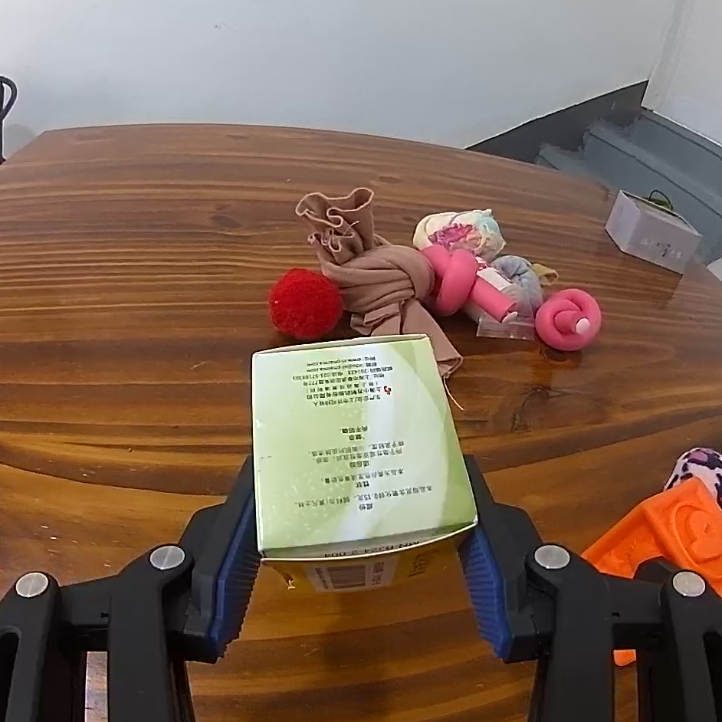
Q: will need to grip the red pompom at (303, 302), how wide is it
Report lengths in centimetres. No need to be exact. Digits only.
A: 4
